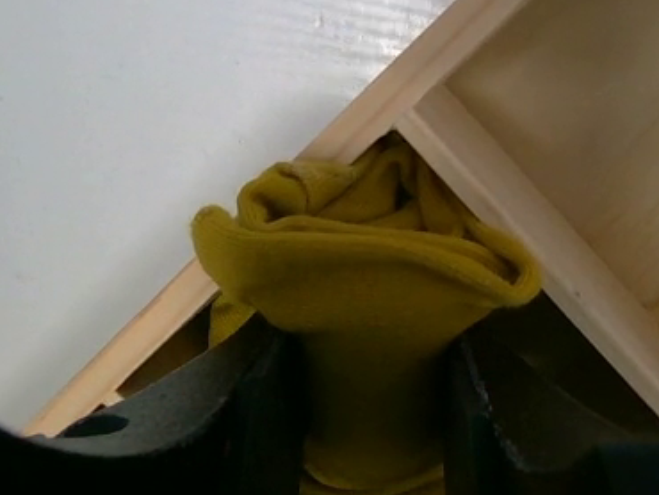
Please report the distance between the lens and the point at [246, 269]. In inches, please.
4.2 in.

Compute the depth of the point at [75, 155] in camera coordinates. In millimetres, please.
181 mm.

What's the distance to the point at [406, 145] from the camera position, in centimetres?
11.7 cm.

